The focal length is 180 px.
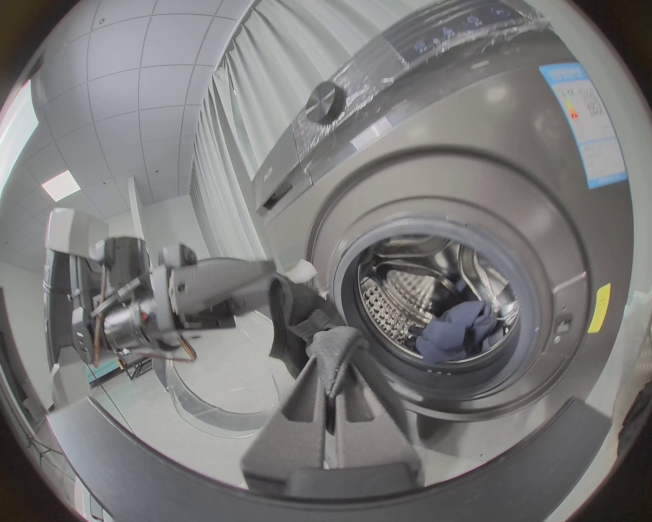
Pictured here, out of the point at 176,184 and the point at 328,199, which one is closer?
the point at 328,199

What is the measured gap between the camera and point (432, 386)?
25.8 cm

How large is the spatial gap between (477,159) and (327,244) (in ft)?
0.79

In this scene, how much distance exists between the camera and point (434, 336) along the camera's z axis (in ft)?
1.10

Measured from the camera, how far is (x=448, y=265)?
0.42m

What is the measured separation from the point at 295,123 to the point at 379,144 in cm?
15.9

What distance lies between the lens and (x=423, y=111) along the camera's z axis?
0.12 meters

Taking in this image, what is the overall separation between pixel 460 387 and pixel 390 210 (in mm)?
312

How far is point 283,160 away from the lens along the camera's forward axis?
279mm

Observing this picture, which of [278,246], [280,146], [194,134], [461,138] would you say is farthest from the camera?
[194,134]

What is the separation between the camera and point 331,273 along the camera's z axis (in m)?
0.32

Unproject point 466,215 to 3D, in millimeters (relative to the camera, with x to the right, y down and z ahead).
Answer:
(141, -46, 147)

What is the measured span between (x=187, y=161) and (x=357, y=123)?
371.7cm

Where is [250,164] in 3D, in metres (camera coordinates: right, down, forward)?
(-0.610, -0.770, 1.246)

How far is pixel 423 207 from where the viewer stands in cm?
17.7

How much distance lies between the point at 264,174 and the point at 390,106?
0.914 ft

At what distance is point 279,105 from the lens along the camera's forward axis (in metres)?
0.87

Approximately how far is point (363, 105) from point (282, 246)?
31.2 cm

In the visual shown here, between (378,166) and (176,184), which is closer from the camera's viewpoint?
(378,166)

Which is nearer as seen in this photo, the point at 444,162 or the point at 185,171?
the point at 444,162

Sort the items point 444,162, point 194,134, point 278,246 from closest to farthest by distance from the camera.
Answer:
point 444,162, point 278,246, point 194,134

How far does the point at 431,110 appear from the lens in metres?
0.12

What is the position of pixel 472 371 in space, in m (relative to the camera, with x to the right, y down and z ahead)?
(0.259, 0.198, 0.225)
